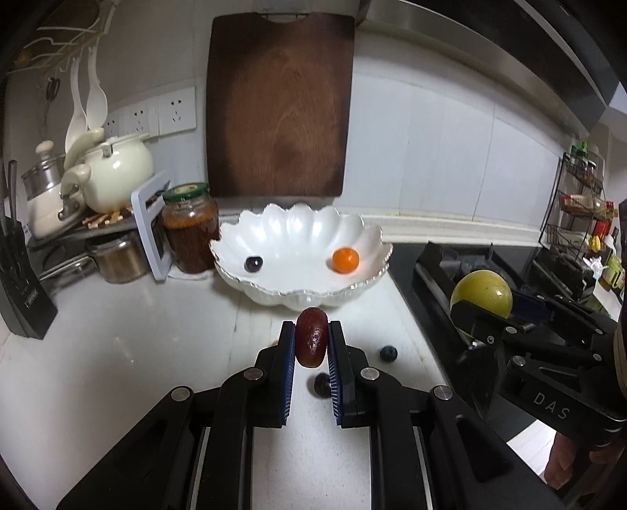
Operator: Where along the depth axis is the spot at pixel 194,79, counting from the camera?
Options: 5 inches | 4 inches | 8 inches | 13 inches
Robot: 13 inches
Operator: How far is the spot at pixel 299,207 from where the picture was taken?
Options: 39 inches | 19 inches
Robot: 19 inches
Operator: Find the depth of the spot at pixel 363,337.
Options: 8 inches | 24 inches | 17 inches | 12 inches
Robot: 12 inches
Operator: Is the spot at pixel 427,217 less than 10 inches out from the lens?
Options: Yes | No
Robot: No
Operator: Along the viewing direction, how far away is the spot at pixel 511,294?
Options: 10 inches | 5 inches
Robot: 5 inches
Operator: distance from the spot at pixel 363,337 to the spot at pixel 427,217?
Options: 16 inches | 23 inches
Robot: 16 inches
Operator: Depth reading at the spot at pixel 468,203?
Options: 5 inches | 21 inches | 10 inches | 46 inches
Robot: 21 inches
